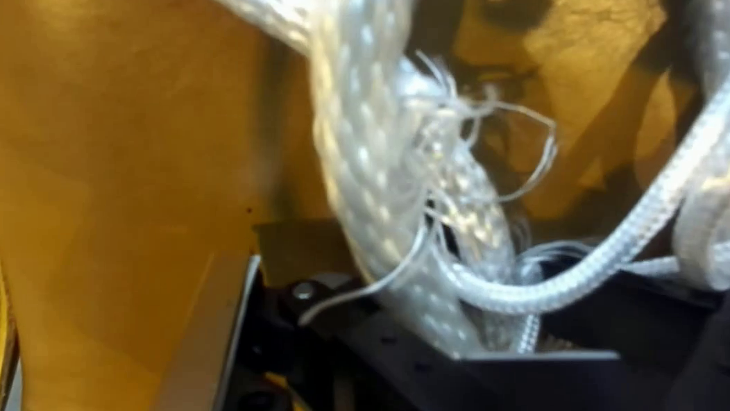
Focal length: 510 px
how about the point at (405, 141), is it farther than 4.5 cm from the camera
yes
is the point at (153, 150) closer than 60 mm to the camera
no
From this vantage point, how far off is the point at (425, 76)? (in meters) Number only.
0.124
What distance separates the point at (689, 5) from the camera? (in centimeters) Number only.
11.6
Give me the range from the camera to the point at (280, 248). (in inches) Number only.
5.6
